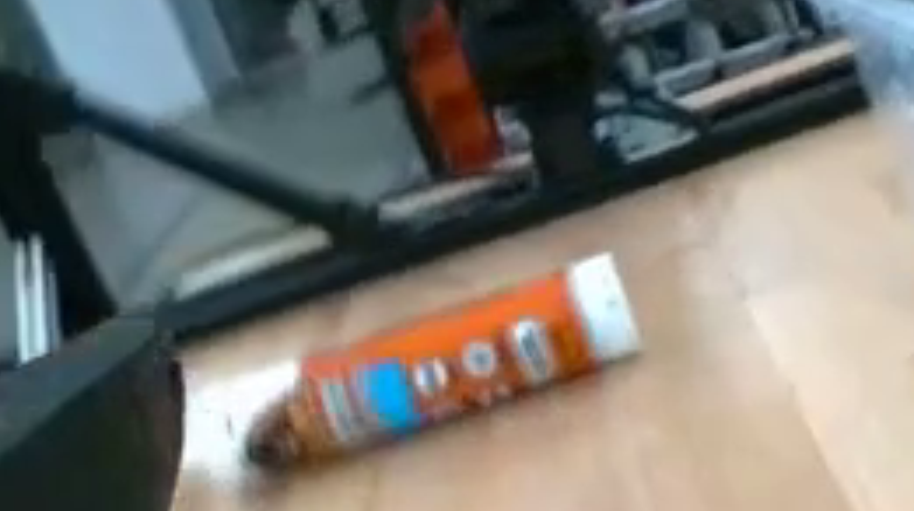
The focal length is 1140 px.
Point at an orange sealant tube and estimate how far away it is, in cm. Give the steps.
Location: (541, 334)
Endpoints: (250, 434), (626, 302)
Span in pixels = √((626 − 250)² + (434 − 302)²) = 398 px
True span ≈ 19.1 cm
Distance from the camera = focal length × true span ÷ span in pixels = 1140 × 19.1 ÷ 398 = 54.7 cm
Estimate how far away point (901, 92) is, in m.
0.448
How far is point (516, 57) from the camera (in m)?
0.745
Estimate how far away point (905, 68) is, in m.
0.426
